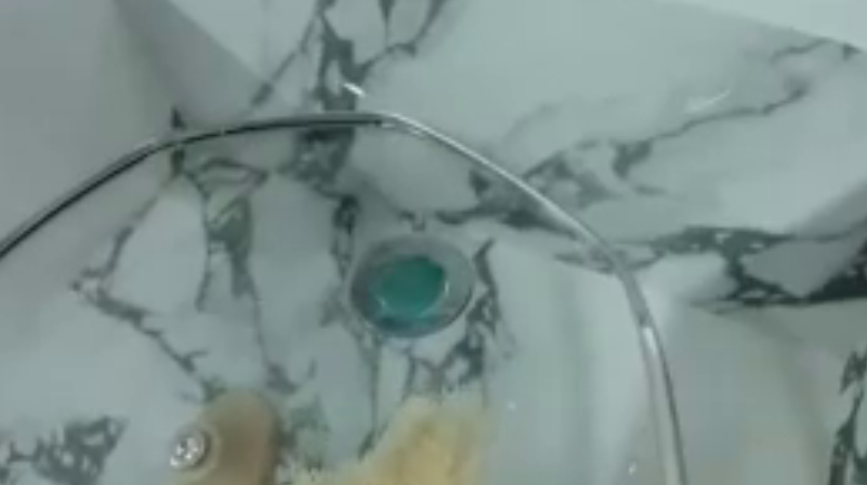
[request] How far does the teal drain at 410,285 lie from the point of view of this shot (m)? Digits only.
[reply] 0.238
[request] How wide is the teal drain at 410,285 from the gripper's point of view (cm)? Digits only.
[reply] 5.8
